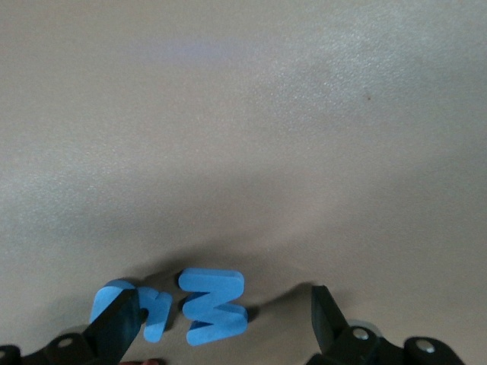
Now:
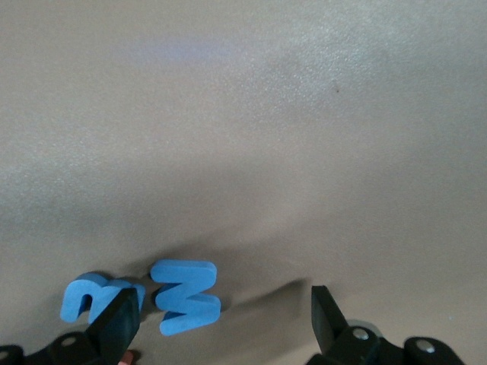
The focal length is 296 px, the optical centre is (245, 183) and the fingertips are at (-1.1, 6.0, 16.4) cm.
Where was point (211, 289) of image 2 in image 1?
[238, 299]
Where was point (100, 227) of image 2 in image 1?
[129, 234]
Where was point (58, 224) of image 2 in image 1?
[89, 231]
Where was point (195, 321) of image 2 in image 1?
[222, 331]
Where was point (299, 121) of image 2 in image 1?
[329, 129]
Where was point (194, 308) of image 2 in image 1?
[221, 318]
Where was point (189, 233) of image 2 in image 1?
[217, 241]
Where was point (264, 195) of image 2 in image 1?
[293, 204]
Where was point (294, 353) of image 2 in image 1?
out of view
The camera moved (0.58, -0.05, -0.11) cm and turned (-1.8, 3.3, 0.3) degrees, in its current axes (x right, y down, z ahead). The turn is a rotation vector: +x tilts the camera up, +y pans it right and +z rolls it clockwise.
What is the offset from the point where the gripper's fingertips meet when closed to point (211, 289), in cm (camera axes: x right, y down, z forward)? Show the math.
Same point in image 1: (238, 299)
Lens distortion: small
With the camera's turn undone = (238, 299) rotated by (1.8, -3.3, -0.3) degrees = (222, 289)
Shift in x = 222 - 211 = 11 px
Pixels from centre = 222 - 245 = -23 px
Depth = (focal length * move right - pixels from centre * move ahead) / shift = (296 * 0.58 - (-23) * (-0.11)) / 11 = (171.68 - 2.53) / 11 = 169.15 / 11 = 15.4 cm
Right of the camera = (x - centre x) * depth / focal length = (211 - 245) * 15.4 / 296 = -1.8 cm
Down from the camera = (y - centre y) * depth / focal length = (289 - 183) * 15.4 / 296 = 5.5 cm
Offset = (right, down, depth) - fingertips = (-1.8, 5.5, 15.4) - (-1.1, 6.0, 16.4) = (-0.7, -0.5, -1.0) cm
If I closed now, would that point be between the fingertips? yes
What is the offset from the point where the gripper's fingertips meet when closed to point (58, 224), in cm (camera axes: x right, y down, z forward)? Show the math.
Same point in image 1: (89, 231)
Lens distortion: small
With the camera's turn undone = (89, 231) rotated by (1.8, -3.3, -0.3) degrees = (68, 224)
Shift in x = 68 - 58 = 10 px
Pixels from centre = 68 - 245 = -177 px
Depth = (focal length * move right - pixels from centre * move ahead) / shift = (296 * 0.58 - (-177) * (-0.11)) / 10 = (171.68 - 19.47) / 10 = 152.21 / 10 = 15.2 cm
Right of the camera = (x - centre x) * depth / focal length = (58 - 245) * 15.2 / 296 = -9.6 cm
Down from the camera = (y - centre y) * depth / focal length = (224 - 183) * 15.2 / 296 = 2.1 cm
Offset = (right, down, depth) - fingertips = (-9.6, 2.1, 15.2) - (-1.1, 6.0, 16.4) = (-8.5, -3.9, -1.2) cm
If I closed now, would that point be between the fingertips? no
